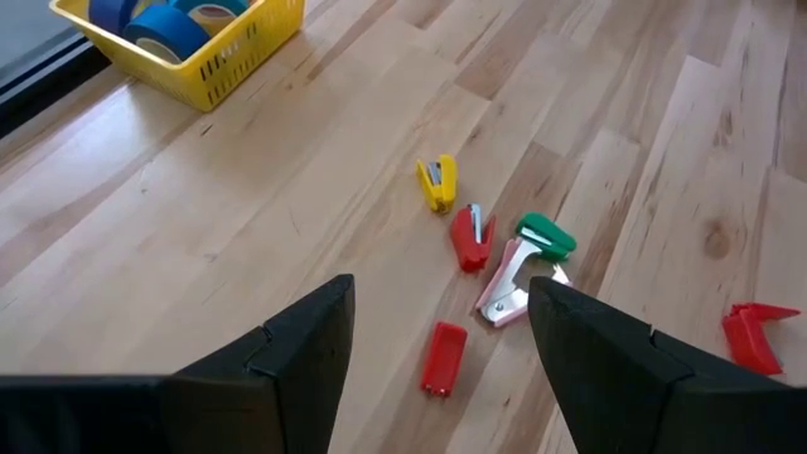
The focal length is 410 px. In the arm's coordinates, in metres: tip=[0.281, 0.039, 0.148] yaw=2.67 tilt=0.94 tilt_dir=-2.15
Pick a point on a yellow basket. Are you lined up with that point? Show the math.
Yellow basket: at (197, 81)
Going straight down, the gripper lands at: (391, 404)
Gap right in the image ≈ -0.141 m
Gap up in the image ≈ 0.193 m
Image right, in the arm's axes = (cos(yaw), sin(yaw)) = (cos(2.67), sin(2.67)) = (-0.891, 0.454)
Image up, in the arm's axes = (-sin(yaw), cos(yaw)) = (-0.454, -0.891)
Move = gap right * image right + gap up * image up = -0.141 * (-0.891, 0.454) + 0.193 * (-0.454, -0.891) = (0.038, -0.236) m
New position = tip + move = (0.281, 0.039) + (0.038, -0.236) = (0.319, -0.197) m
Length of the move = sqrt(0.038^2 + (-0.236)^2) = 0.239 m
Lined up (within 0.02 m)? 0.239 >= 0.02, so no
